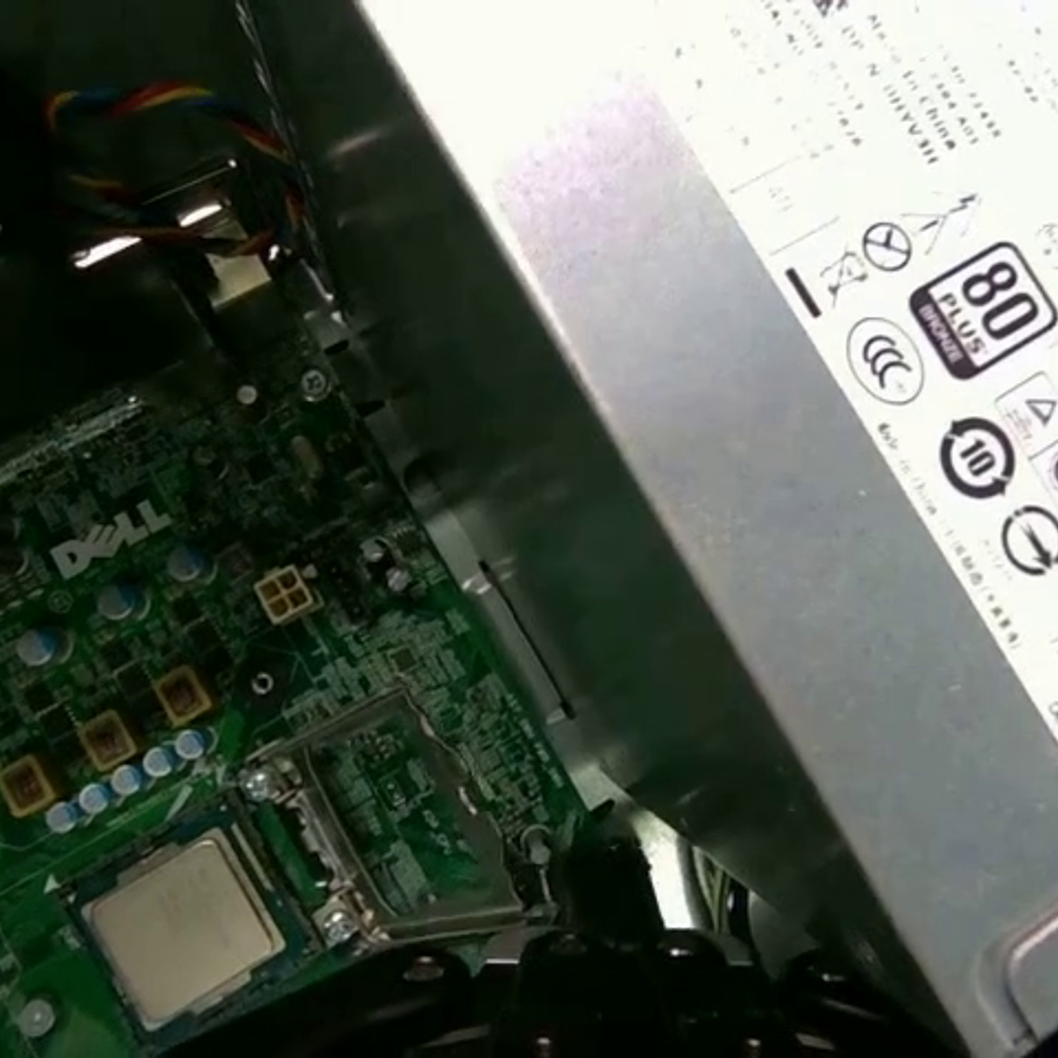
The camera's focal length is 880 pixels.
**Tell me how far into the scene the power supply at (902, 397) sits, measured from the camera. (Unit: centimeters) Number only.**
7.2

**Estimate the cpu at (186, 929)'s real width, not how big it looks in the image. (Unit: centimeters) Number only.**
3.3

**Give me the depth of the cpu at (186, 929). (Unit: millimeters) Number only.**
185

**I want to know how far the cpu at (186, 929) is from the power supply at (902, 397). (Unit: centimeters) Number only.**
18.2

